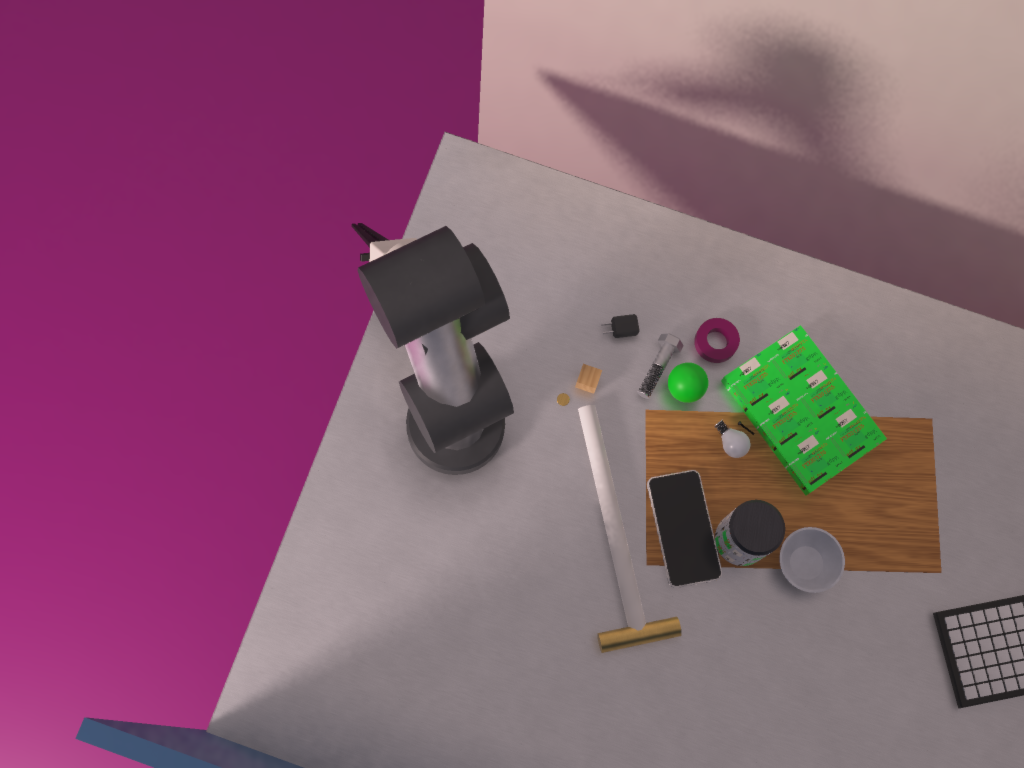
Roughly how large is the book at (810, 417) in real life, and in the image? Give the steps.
True size ≈ 19.9 cm
Endpoints: (761, 351), (846, 466)
Size in pixels = √((846 - 761)² + (466 - 351)²) = 143 px
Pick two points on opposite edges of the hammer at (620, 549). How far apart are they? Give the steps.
True size ≈ 33.3 cm
Endpoints: (590, 405), (641, 644)
Size in pixels = √((641 - 590)² + (644 - 405)²) = 244 px
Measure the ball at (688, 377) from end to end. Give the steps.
True size ≈ 5.6 cm
Endpoints: (688, 362), (688, 402)
Size in pixels = 402 - 362 = 40 px
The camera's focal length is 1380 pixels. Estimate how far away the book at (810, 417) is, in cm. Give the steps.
Distance from the camera = focal length · true size / size in pixels = 1380 · 19.9 / 143 = 192.0 cm
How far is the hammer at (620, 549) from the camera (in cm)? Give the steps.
Distance from the camera = focal length · true size / size in pixels = 1380 · 33.3 / 244 = 188.3 cm
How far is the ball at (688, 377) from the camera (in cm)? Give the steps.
Distance from the camera = focal length · true size / size in pixels = 1380 · 5.6 / 40 = 193.2 cm
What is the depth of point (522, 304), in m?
1.986
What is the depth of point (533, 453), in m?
1.929
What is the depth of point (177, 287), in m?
2.667
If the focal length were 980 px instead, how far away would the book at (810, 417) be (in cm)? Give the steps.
Distance from the camera = focal length · true size / size in pixels = 980 · 19.9 / 143 = 136.4 cm
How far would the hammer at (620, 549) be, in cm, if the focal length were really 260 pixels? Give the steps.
Distance from the camera = focal length · true size / size in pixels = 260 · 33.3 / 244 = 35.5 cm
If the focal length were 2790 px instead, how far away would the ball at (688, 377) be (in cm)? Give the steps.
Distance from the camera = focal length · true size / size in pixels = 2790 · 5.6 / 40 = 390.6 cm
